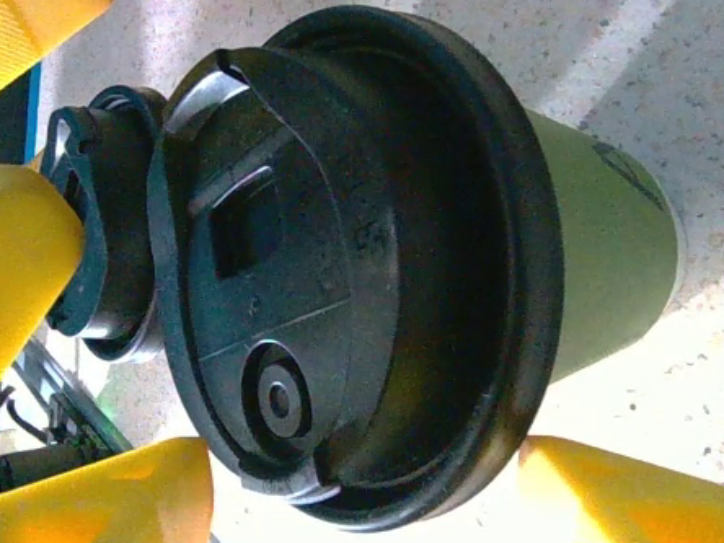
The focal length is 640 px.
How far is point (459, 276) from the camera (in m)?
0.083
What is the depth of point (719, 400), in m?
0.168
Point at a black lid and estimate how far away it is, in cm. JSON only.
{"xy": [356, 232], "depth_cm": 8.2}
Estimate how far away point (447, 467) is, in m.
0.086
